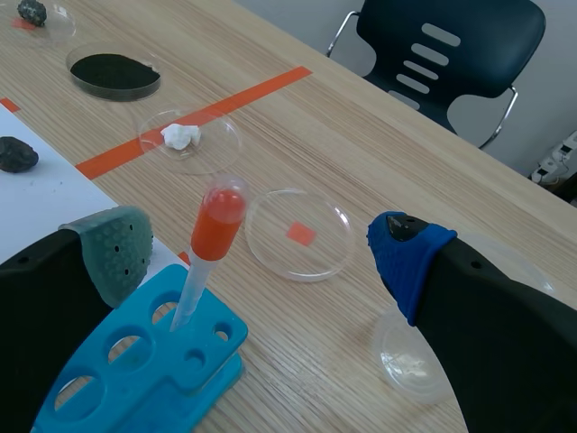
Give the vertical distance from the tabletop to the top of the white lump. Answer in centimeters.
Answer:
1.6cm
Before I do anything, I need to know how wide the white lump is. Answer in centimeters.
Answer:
3.1cm
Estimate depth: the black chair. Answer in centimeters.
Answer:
98.0cm
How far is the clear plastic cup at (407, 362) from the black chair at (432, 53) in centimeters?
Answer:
97.2cm
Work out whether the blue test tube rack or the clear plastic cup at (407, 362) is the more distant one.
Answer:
The clear plastic cup
